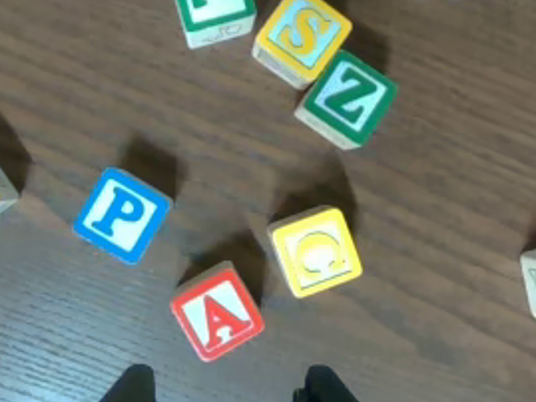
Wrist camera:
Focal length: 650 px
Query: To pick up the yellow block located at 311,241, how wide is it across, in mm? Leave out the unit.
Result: 31
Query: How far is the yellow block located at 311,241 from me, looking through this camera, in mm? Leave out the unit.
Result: 264
